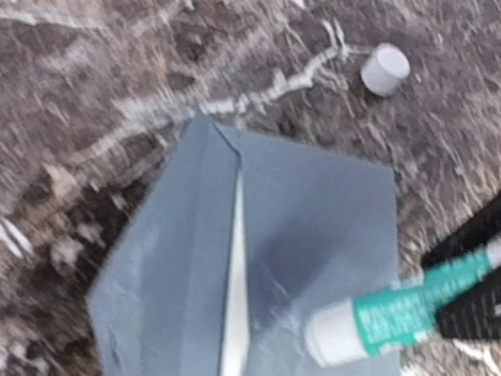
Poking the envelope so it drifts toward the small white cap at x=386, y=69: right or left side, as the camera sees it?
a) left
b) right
a
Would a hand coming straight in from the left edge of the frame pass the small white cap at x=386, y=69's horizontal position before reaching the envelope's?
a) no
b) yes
a
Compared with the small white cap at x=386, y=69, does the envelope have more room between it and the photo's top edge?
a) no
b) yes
b
